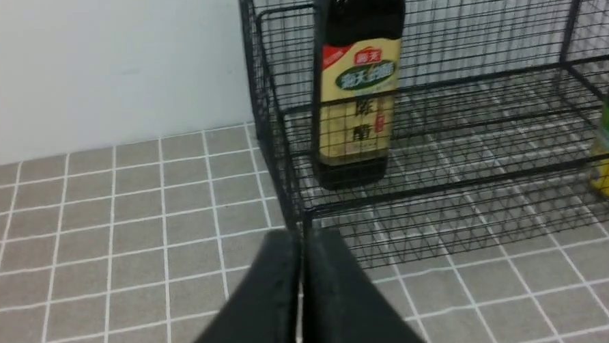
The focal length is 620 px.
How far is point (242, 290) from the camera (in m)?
0.09
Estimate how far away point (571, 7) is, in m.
0.69
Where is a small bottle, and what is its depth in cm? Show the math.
Pixel: (359, 6)
Edges: (314, 40), (400, 42)
Span in the image = √((400 - 314)² + (42 - 40)²) = 86 px
True span ≈ 6.5 cm
Distance = focal length · true span / span in the image = 620 · 6.5 / 86 = 46.9 cm
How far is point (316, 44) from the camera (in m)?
0.48
